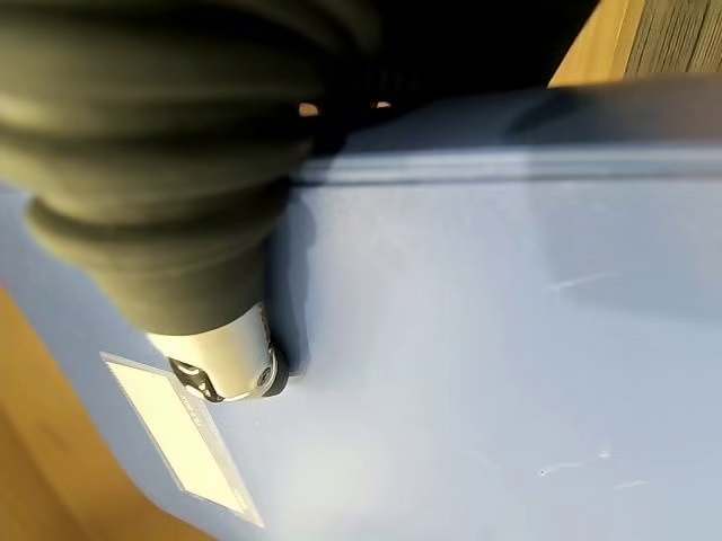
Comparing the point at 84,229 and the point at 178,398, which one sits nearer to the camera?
the point at 84,229

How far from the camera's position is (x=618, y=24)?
500 millimetres

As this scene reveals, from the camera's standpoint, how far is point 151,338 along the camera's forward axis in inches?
2.90

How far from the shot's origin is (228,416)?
0.120m

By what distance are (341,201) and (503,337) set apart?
3.6 centimetres

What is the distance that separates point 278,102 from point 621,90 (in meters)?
0.069

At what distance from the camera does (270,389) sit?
0.092 meters

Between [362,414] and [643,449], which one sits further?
[362,414]

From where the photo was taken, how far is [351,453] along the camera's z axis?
0.096 m

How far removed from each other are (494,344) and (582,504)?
0.159ft

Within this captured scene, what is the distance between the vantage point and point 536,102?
0.057 meters

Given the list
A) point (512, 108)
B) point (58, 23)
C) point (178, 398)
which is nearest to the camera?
point (58, 23)

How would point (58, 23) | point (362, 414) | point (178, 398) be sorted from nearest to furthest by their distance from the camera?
1. point (58, 23)
2. point (362, 414)
3. point (178, 398)

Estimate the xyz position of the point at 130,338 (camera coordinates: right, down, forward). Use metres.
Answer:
(-0.078, 0.018, 0.131)

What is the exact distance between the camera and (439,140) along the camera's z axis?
53 millimetres

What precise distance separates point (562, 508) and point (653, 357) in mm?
48

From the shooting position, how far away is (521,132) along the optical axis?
0.049 meters

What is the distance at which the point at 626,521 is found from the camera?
3.21 inches

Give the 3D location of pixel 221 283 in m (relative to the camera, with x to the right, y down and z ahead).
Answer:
(-0.022, -0.001, 0.065)

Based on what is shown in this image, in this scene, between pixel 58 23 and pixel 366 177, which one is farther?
pixel 366 177

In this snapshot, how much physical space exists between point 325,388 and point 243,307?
0.108 ft

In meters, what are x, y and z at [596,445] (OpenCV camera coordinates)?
(0.047, 0.029, 0.066)

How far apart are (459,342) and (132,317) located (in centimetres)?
6.2
